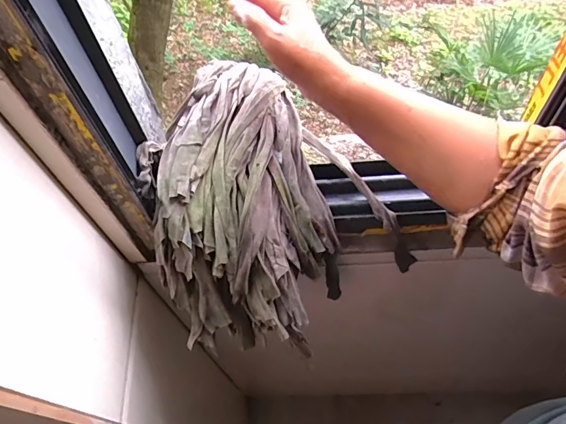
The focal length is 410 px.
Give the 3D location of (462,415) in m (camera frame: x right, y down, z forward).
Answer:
(0.483, 0.548, 1.113)

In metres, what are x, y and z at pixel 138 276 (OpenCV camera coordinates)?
(-0.178, 0.079, 0.509)

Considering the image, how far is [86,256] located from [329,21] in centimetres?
167.0

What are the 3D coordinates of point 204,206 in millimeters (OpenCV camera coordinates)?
(-78, -6, 415)

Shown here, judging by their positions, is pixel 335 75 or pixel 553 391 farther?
pixel 553 391

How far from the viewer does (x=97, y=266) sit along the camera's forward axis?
415 millimetres

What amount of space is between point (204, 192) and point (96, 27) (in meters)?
0.190

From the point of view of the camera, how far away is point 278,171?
42.7 centimetres

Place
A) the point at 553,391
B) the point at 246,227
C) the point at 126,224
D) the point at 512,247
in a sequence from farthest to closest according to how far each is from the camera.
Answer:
1. the point at 553,391
2. the point at 126,224
3. the point at 246,227
4. the point at 512,247

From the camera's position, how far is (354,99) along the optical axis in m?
0.377

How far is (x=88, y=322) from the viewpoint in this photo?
0.399m

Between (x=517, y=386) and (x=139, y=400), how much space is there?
0.973m

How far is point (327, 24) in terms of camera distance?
5.861ft

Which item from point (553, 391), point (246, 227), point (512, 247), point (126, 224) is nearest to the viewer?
point (512, 247)

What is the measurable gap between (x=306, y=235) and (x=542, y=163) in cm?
21.7

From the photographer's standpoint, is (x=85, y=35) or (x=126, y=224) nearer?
(x=85, y=35)

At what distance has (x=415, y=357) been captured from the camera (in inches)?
45.35

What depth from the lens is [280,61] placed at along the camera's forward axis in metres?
0.381

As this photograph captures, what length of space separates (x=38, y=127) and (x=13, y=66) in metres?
0.049

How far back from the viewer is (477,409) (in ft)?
3.644

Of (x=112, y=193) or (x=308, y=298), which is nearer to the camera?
(x=112, y=193)

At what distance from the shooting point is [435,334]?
1.135 metres

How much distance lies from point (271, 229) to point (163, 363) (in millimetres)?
824
